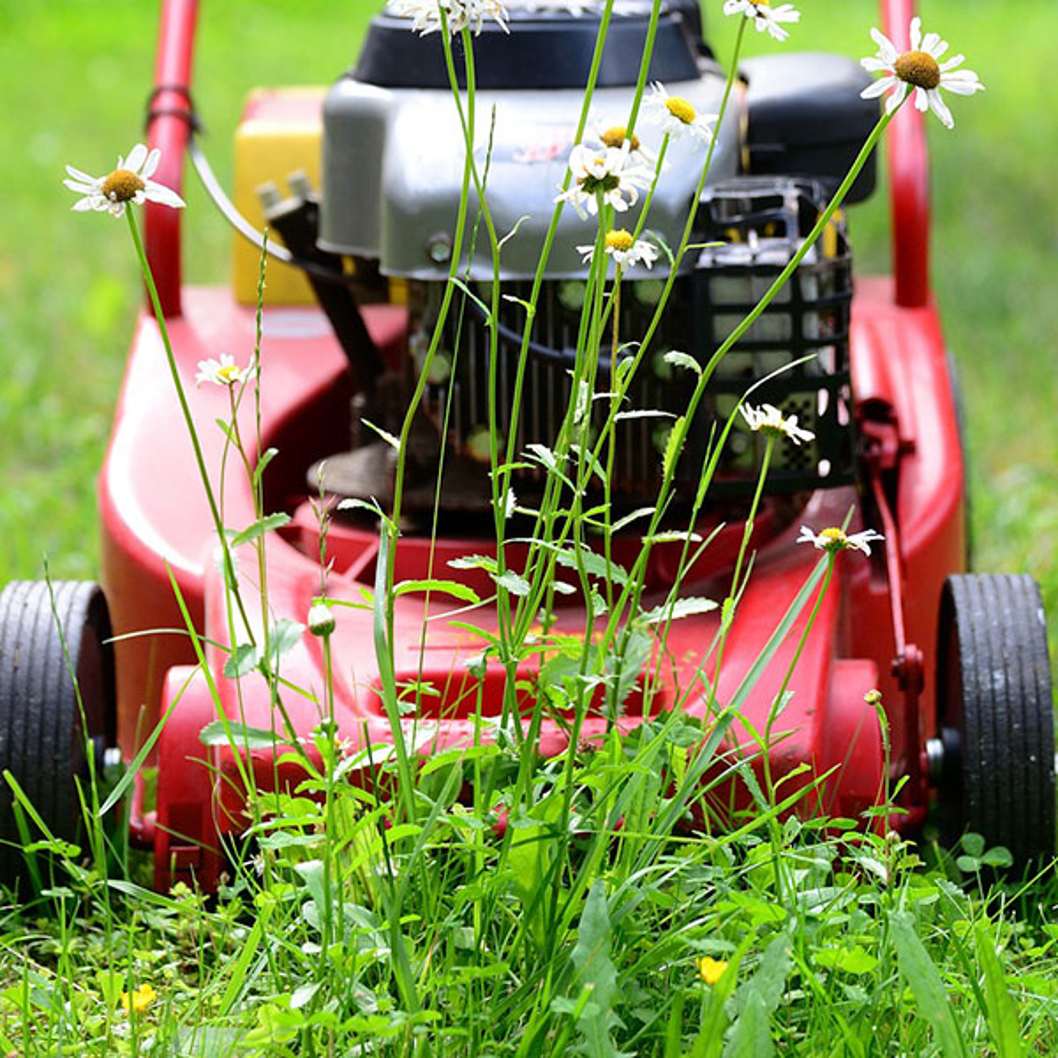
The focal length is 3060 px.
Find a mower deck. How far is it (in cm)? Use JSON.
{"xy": [432, 640], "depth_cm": 154.4}
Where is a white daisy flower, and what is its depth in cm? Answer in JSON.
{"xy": [122, 184], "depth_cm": 121.9}
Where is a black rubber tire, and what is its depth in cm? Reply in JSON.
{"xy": [997, 716], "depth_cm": 153.5}
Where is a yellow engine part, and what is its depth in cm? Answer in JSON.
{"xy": [272, 161], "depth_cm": 198.5}
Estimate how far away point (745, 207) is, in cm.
158.2
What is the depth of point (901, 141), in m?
1.86
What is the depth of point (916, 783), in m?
1.57
